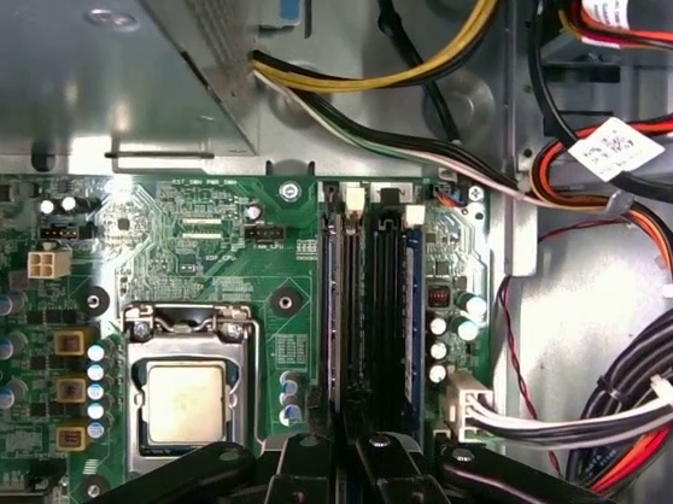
### For my lab report, what is the width of the square silver processor at (x=185, y=392), in millimeters? Roughly is fine. Digits only.
31

### How far off is the motherboard at (x=123, y=322) from whoever took this picture, in millimeters? Roughly is fine. Digits only.
183

### For this image, determine the depth of the square silver processor at (x=185, y=392). Answer in millimeters. Roughly is fine. Digits only.
182

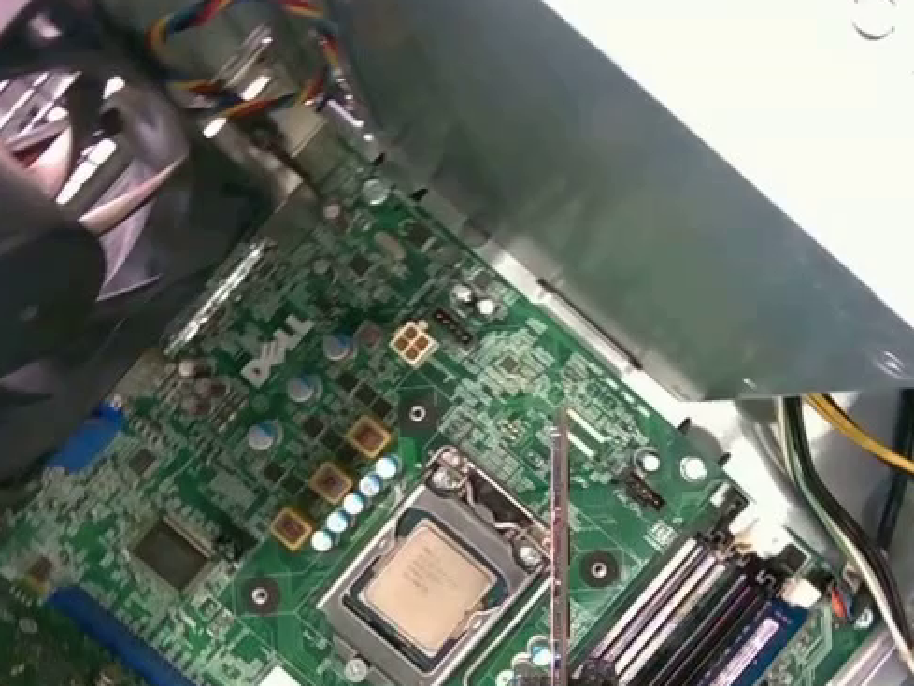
### For my lab report, what is the width of the CPU socket at (x=432, y=584), in millimeters? Roughly is fine. Digits only.
47

### How far off is the CPU socket at (x=432, y=584) from whoever took this picture, in millimeters? Roughly is fine. Digits only.
227

### For this image, determine the depth of the green motherboard at (x=333, y=436). Answer in millimeters. Roughly is fine. Digits only.
233

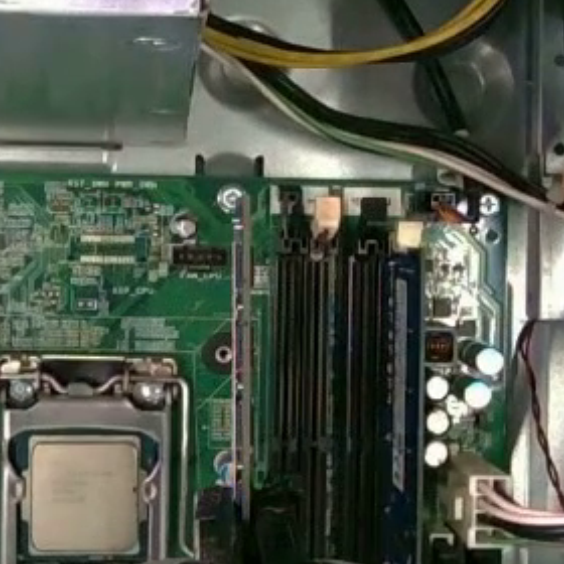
### How far off is the square silver processor at (x=83, y=480) from whoever took this picture, in millimeters? Roughly is fine. Digits only.
217

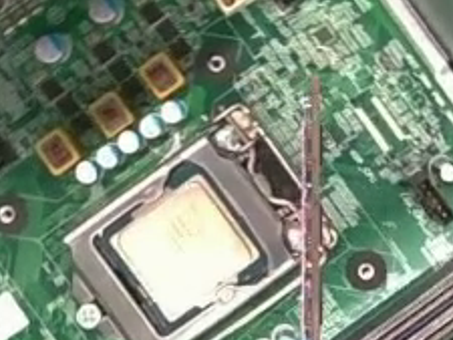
### How far off is the green motherboard at (x=57, y=121) from whoever took this picture, in millimeters? Roughly is fine. Digits only.
234

